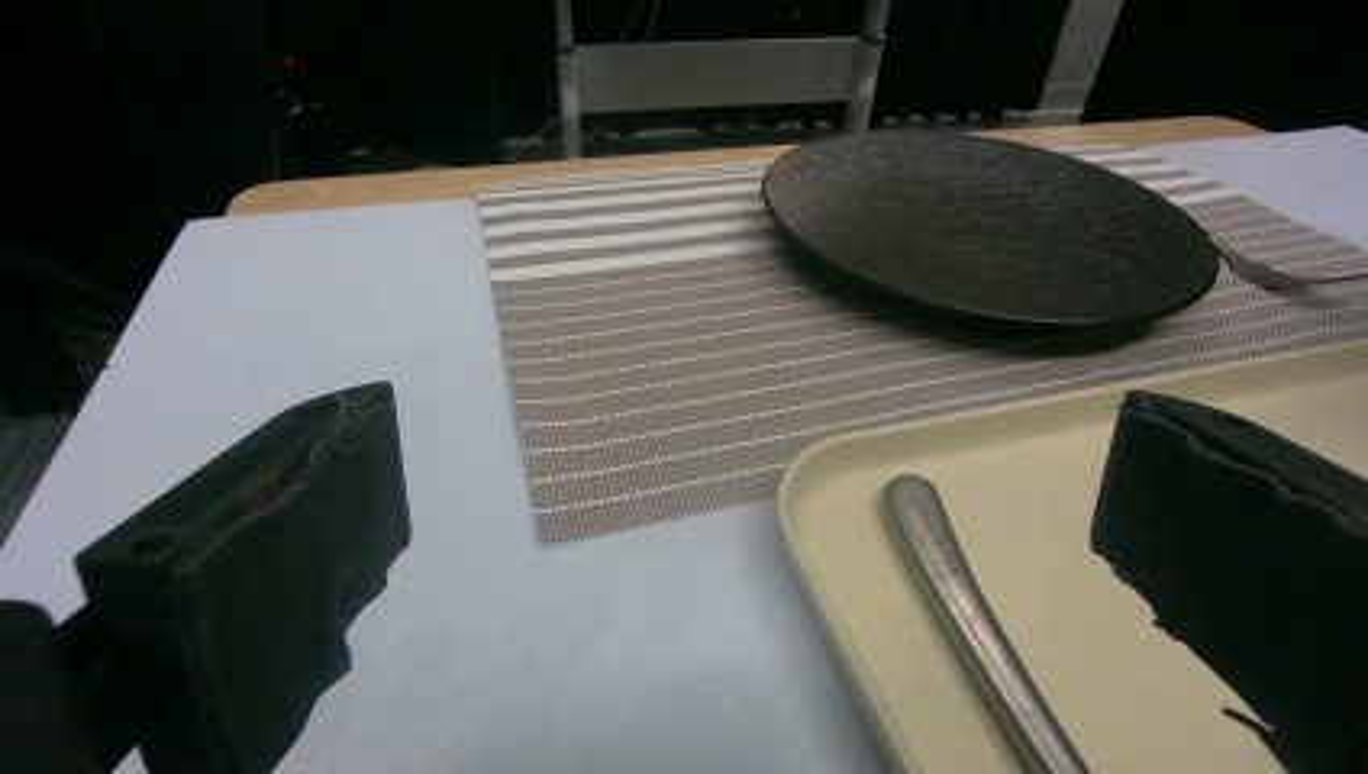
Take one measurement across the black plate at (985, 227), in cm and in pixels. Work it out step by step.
True size ≈ 20.0 cm
Opposite edges: (764, 183), (1213, 273)
Size in pixels = √((1213 − 764)² + (273 − 183)²) = 458 px
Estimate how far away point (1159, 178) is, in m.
0.441
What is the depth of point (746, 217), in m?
0.374
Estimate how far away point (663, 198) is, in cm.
39.1
